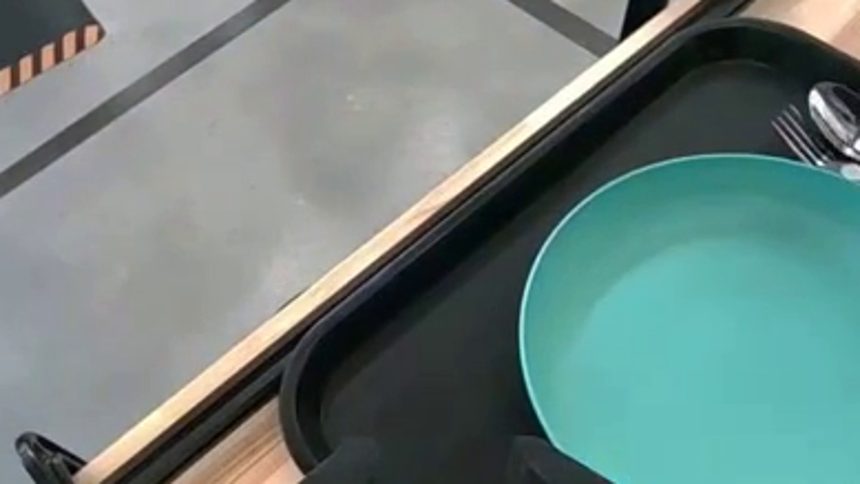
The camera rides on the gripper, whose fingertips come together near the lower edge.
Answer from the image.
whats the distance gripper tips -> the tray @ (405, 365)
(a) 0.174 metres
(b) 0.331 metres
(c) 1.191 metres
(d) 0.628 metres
b
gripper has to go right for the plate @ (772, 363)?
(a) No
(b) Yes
b
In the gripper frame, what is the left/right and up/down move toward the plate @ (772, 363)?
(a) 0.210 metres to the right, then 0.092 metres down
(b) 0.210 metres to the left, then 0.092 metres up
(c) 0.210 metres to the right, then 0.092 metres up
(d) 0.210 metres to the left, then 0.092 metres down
a
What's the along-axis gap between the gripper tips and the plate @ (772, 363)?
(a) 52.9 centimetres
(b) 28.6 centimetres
b
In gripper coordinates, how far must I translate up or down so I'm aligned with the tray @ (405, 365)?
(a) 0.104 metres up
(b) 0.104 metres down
b
